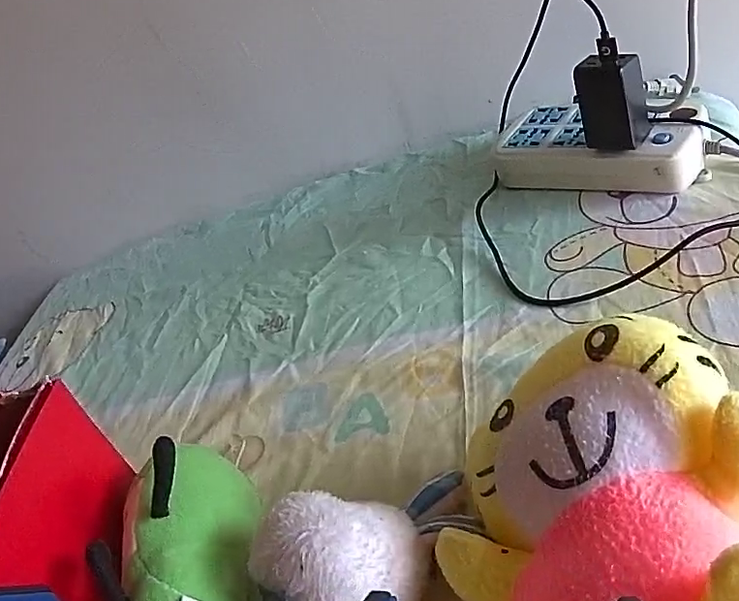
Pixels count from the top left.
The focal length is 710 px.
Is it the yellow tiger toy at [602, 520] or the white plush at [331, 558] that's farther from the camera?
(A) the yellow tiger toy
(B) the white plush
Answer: (B) the white plush
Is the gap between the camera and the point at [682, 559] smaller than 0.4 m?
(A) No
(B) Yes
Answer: (B) Yes
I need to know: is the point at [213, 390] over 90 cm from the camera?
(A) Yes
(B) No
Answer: (B) No
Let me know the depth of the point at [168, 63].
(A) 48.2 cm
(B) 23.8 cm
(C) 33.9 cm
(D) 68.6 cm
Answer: (D) 68.6 cm
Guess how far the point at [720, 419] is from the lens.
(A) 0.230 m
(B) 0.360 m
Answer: (A) 0.230 m
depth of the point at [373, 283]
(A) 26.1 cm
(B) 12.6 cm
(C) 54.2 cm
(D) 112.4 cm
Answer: (C) 54.2 cm
